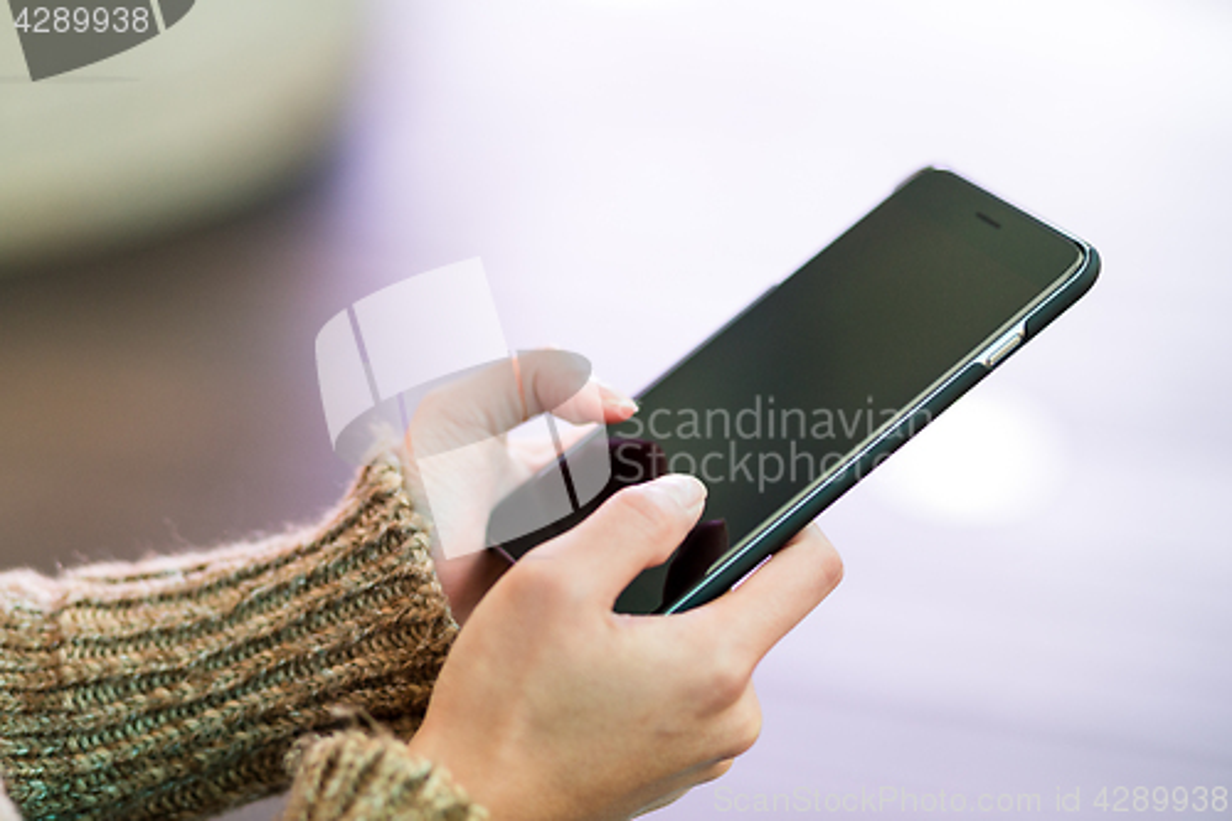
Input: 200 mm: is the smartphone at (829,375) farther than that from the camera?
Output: Yes
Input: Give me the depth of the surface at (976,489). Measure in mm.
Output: 288 mm
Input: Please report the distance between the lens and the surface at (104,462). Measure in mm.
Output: 335 mm
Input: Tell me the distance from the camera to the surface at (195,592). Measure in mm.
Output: 226 mm
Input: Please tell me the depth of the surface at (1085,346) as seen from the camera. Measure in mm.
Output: 307 mm
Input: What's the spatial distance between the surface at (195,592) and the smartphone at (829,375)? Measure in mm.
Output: 142 mm
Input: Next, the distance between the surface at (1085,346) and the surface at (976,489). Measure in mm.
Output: 56 mm
